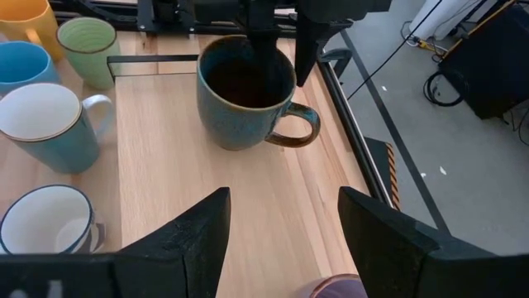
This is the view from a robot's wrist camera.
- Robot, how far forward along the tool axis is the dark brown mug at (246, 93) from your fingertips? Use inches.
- It's 8.3 inches.
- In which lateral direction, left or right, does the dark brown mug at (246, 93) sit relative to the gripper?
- That's left.
